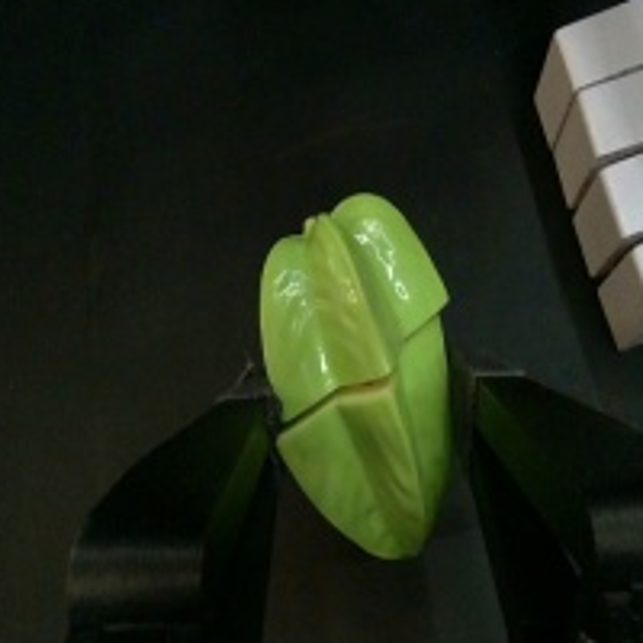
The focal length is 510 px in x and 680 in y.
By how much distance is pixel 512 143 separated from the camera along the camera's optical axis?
208 mm

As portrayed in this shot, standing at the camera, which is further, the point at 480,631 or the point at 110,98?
the point at 110,98

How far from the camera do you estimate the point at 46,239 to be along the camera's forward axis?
23.5 cm

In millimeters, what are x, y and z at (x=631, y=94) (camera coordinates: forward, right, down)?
(171, 109, -60)

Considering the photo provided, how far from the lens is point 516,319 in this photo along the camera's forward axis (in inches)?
7.54

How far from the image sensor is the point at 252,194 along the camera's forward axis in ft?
0.728

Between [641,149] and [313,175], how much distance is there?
0.411ft

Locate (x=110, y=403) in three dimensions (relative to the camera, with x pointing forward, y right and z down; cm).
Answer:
(21.2, -8.7, 2.5)

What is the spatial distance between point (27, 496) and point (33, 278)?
0.073 metres

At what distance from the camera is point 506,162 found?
0.676ft

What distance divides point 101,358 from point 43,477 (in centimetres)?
4.2

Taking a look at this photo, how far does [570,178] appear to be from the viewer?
0.190m

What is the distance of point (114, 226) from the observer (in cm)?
23.0

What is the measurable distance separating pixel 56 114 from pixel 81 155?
0.026m

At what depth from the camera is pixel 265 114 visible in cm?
23.0

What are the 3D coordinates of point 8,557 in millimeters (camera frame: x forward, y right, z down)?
(203, -123, 70)

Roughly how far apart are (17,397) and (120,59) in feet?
0.426

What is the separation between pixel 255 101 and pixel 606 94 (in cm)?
14.5

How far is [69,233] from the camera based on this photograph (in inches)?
9.18
